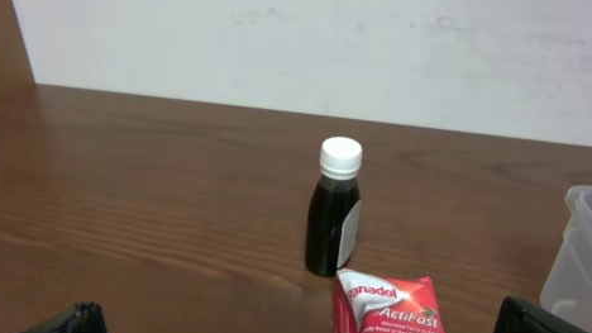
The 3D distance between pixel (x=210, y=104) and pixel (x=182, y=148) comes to 15 cm.
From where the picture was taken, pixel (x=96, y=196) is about 42 cm away.
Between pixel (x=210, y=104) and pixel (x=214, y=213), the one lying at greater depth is pixel (x=210, y=104).
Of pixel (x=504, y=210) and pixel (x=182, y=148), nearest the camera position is pixel (x=504, y=210).
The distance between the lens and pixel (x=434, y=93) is 58 cm.
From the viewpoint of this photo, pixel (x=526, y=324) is 8 cm away.
